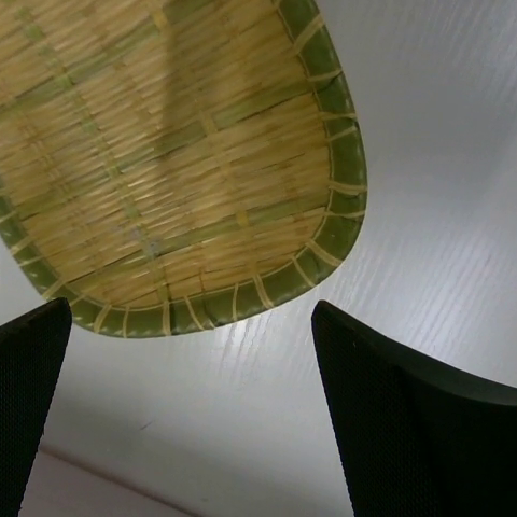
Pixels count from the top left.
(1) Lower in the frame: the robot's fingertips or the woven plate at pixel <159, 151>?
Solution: the robot's fingertips
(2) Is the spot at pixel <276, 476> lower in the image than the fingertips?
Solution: yes
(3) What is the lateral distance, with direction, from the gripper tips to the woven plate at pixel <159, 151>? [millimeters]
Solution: left by 16
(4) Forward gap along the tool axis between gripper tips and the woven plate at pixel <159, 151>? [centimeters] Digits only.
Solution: 8.1
